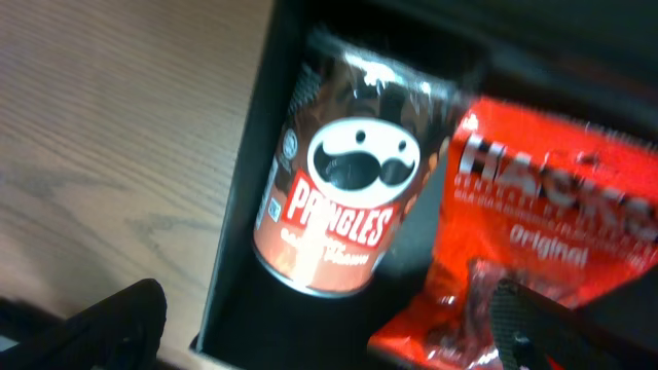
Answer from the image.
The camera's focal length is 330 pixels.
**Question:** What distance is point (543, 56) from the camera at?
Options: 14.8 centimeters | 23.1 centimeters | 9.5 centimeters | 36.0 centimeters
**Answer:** 14.8 centimeters

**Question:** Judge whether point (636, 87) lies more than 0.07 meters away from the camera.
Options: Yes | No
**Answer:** Yes

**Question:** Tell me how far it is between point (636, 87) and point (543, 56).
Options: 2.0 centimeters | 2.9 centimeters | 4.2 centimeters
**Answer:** 4.2 centimeters

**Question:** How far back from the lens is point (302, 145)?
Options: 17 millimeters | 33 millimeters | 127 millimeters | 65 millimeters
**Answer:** 127 millimeters

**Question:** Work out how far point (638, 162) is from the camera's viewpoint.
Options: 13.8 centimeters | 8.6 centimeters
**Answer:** 13.8 centimeters

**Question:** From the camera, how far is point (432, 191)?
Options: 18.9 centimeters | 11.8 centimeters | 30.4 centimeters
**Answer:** 18.9 centimeters

